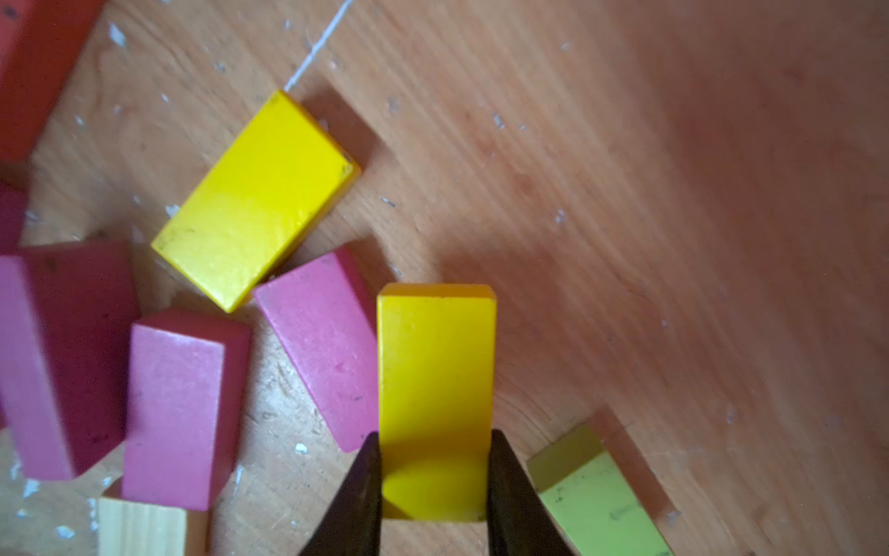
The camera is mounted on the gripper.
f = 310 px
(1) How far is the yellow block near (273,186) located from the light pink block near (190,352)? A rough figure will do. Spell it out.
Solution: Six centimetres.
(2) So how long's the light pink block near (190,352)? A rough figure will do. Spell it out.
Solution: Six centimetres.
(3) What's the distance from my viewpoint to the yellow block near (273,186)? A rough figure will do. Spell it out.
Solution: Nine centimetres.
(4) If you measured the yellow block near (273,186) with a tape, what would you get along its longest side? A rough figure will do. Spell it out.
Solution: Six centimetres.
